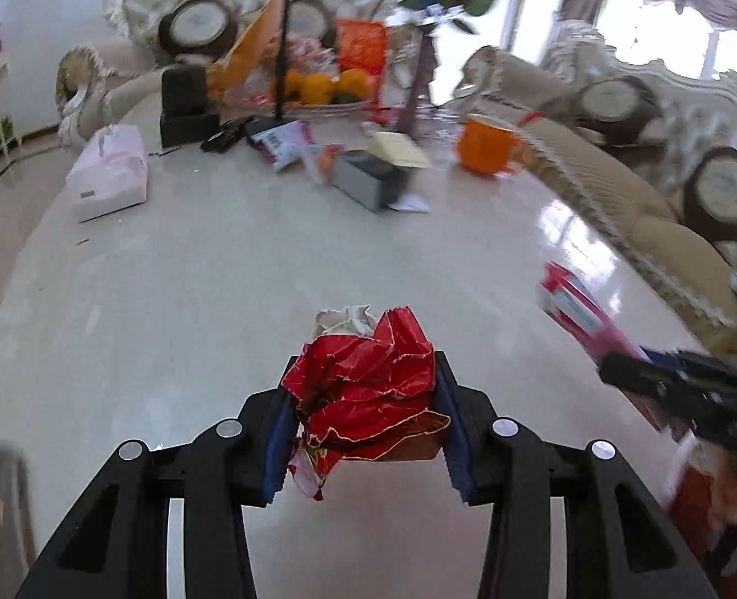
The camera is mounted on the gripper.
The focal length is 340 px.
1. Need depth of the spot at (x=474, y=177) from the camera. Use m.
0.461
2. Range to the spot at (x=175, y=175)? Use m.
0.356
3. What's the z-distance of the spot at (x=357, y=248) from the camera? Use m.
0.296
